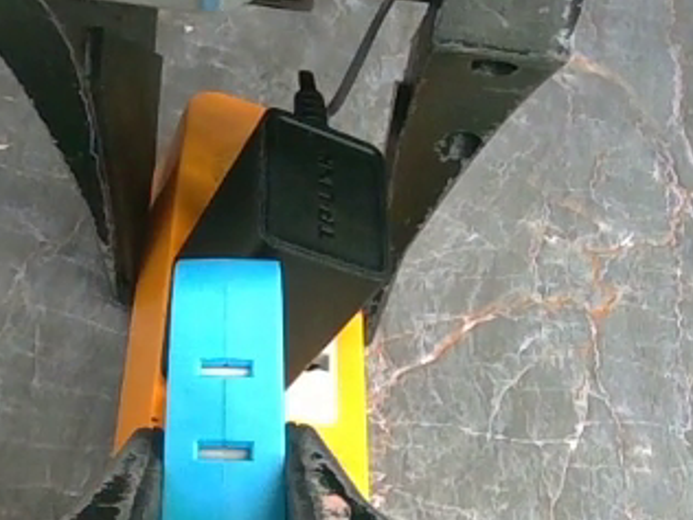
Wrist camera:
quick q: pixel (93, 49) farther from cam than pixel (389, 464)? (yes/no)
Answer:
No
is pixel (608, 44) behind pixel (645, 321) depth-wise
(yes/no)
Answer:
Yes
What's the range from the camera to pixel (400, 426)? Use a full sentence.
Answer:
Measured from the camera, pixel (400, 426) is 25.3 cm away.
